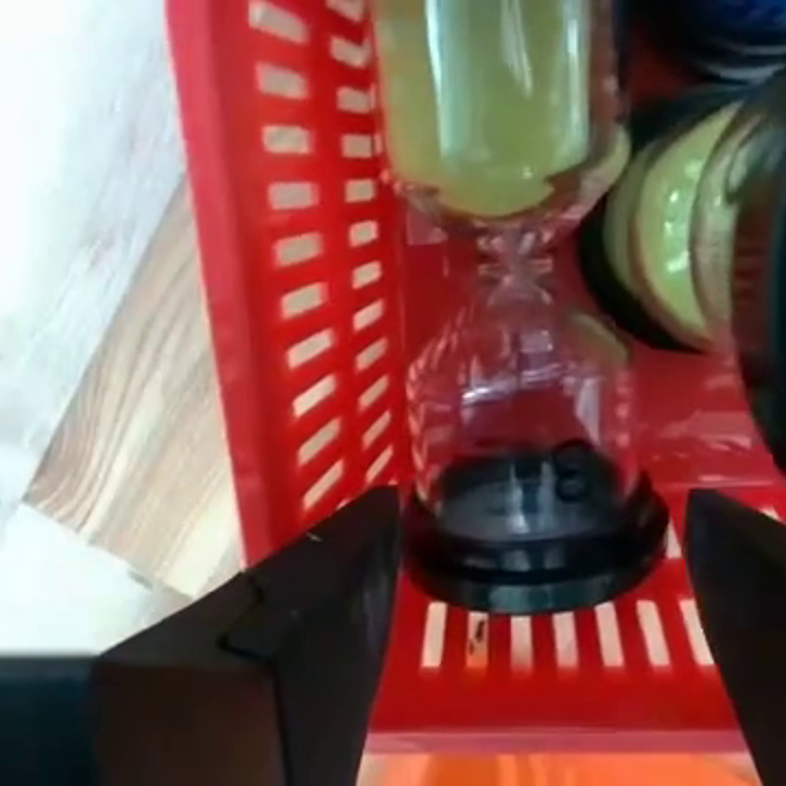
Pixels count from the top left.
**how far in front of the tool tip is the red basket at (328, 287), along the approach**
Along the tool axis, the red basket at (328, 287) sits beyond the tool tip by 2 cm.

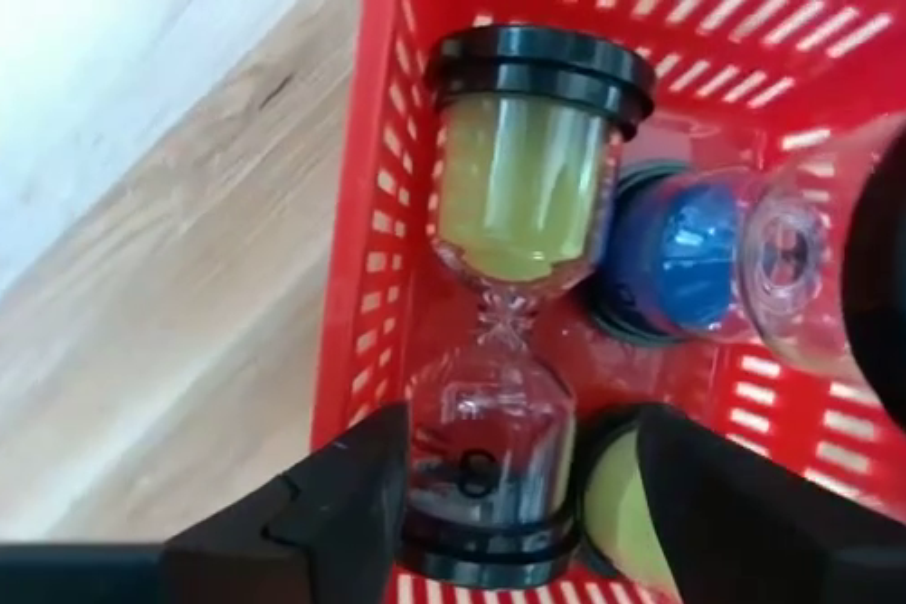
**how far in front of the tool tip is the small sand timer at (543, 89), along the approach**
Along the tool axis, the small sand timer at (543, 89) sits beyond the tool tip by 1 cm.

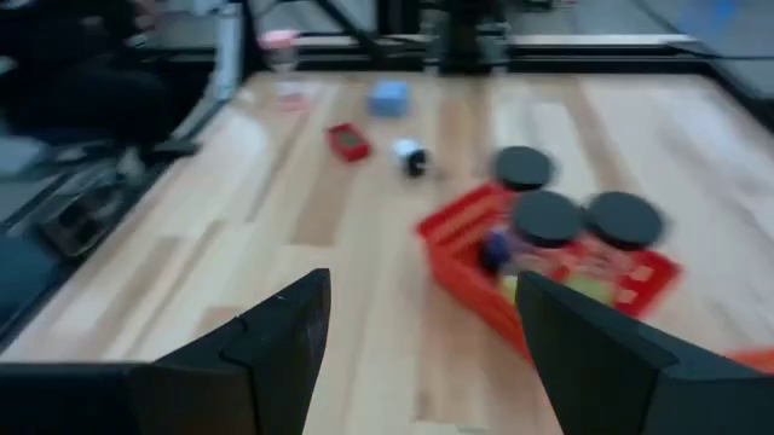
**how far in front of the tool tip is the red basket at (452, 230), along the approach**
Along the tool axis, the red basket at (452, 230) sits beyond the tool tip by 21 cm.

